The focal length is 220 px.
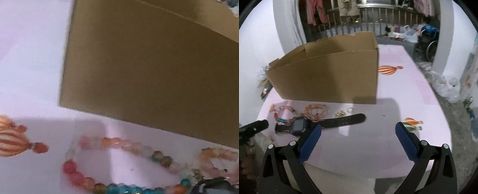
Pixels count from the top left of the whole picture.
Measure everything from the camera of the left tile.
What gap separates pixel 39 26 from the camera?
31.7 centimetres

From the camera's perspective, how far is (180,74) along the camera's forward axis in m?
0.171

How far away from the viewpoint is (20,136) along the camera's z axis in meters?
0.169

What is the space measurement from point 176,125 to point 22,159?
5.62 inches

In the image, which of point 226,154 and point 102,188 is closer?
point 102,188

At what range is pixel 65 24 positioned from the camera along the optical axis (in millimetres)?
339

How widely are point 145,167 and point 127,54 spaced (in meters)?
0.093

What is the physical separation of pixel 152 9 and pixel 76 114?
0.379 feet

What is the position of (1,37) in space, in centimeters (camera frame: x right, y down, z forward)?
(-15.9, -9.0, 27.3)

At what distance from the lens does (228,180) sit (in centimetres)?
19.0

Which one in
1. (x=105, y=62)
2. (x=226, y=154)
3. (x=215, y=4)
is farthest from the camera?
(x=215, y=4)

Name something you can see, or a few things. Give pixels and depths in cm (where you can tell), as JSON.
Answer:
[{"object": "long multicoloured bead necklace", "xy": [112, 168]}, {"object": "pink bead bracelet", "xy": [222, 163]}, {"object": "open cardboard box", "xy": [177, 74], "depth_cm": 17.2}]

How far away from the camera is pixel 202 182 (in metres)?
0.169

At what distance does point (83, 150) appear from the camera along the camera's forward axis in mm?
176

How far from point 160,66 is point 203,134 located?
96 millimetres

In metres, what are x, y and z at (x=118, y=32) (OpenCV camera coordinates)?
(-0.001, -0.046, 0.152)

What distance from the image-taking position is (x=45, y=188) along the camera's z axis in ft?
0.468

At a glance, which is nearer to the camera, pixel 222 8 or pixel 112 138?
pixel 112 138
